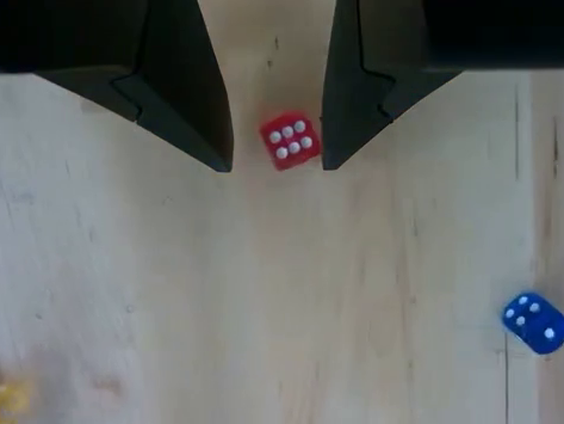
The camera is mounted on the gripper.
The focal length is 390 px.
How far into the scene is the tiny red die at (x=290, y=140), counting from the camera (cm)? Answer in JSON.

{"answer_cm": 11.5}

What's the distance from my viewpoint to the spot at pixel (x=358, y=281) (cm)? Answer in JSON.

{"answer_cm": 12.6}

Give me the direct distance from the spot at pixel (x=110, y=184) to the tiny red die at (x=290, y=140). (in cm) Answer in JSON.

{"answer_cm": 5.7}

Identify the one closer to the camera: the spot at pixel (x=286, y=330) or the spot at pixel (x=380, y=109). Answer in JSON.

{"answer": "spot at pixel (x=380, y=109)"}

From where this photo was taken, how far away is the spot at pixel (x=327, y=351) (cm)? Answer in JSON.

{"answer_cm": 12.9}

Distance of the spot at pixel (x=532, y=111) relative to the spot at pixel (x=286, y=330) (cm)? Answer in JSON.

{"answer_cm": 10.5}

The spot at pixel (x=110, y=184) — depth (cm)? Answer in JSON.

{"answer_cm": 12.3}

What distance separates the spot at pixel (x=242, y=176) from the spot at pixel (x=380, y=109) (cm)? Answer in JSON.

{"answer_cm": 6.1}

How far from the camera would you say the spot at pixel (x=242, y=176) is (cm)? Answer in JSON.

{"answer_cm": 12.2}

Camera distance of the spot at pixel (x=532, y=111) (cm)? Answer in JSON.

{"answer_cm": 11.7}

